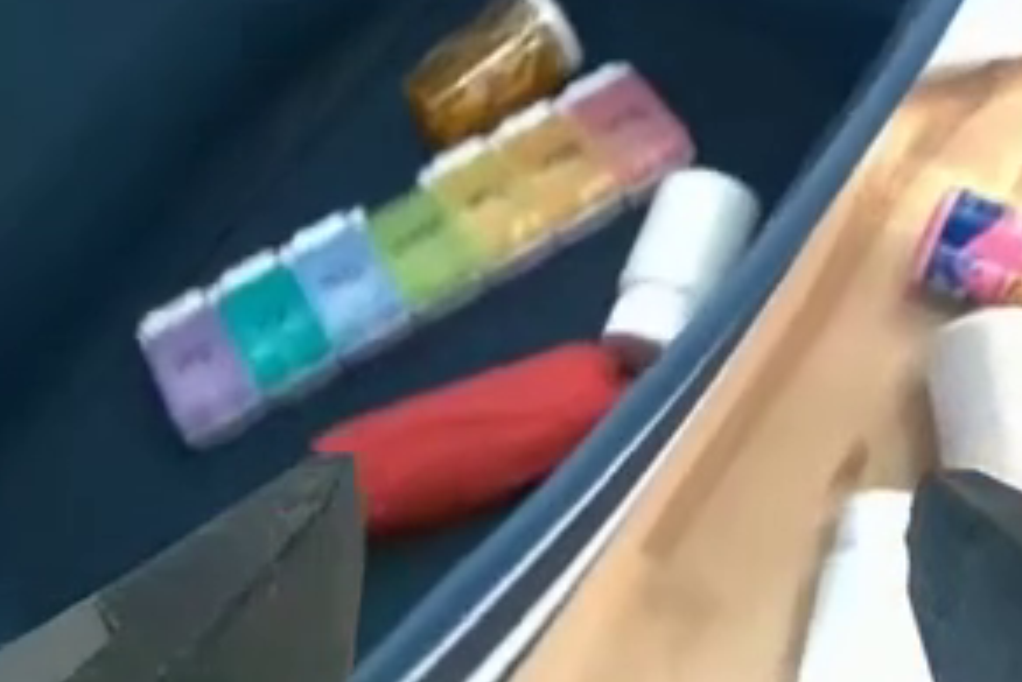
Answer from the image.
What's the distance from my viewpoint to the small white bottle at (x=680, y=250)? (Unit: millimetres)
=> I'd say 411 mm.
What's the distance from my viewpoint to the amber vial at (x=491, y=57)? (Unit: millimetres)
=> I'd say 462 mm.
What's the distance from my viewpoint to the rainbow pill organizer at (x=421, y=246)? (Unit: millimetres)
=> I'd say 439 mm.
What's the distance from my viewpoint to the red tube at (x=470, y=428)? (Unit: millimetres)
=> I'd say 391 mm.
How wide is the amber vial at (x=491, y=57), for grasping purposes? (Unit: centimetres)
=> 4.1 cm wide.
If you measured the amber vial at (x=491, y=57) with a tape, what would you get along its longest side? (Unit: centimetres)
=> That's around 7.4 cm.
